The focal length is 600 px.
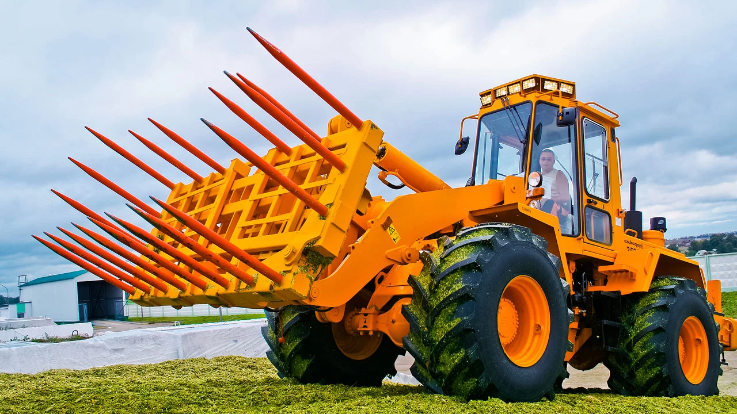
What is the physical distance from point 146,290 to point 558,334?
3421 millimetres

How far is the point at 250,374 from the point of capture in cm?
683

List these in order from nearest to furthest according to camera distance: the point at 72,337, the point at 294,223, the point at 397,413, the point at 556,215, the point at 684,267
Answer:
1. the point at 397,413
2. the point at 294,223
3. the point at 556,215
4. the point at 684,267
5. the point at 72,337

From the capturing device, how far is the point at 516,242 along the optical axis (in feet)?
14.7

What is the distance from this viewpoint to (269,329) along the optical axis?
5977 millimetres

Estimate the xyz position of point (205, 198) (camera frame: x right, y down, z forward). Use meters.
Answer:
(-1.51, -0.08, 5.61)

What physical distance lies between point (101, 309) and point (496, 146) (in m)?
42.0

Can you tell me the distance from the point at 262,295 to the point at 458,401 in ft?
4.83

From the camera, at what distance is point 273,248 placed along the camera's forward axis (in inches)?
175

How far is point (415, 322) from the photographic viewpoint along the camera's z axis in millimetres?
4129

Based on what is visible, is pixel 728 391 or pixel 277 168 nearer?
pixel 277 168

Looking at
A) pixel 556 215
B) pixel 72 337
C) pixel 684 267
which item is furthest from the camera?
pixel 72 337

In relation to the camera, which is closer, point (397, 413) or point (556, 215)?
point (397, 413)

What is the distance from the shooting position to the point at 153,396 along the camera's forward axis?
4.81m

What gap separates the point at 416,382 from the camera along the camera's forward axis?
26.3ft

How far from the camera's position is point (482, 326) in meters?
4.02

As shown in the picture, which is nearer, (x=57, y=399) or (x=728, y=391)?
(x=57, y=399)

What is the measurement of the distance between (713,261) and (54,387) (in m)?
19.9

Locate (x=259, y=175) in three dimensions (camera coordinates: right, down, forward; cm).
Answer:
(-92, -27, 510)

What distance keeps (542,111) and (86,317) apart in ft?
122

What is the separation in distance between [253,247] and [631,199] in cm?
510

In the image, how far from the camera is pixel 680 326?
242 inches

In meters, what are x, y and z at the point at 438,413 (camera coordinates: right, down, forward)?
(0.41, 1.22, 3.55)
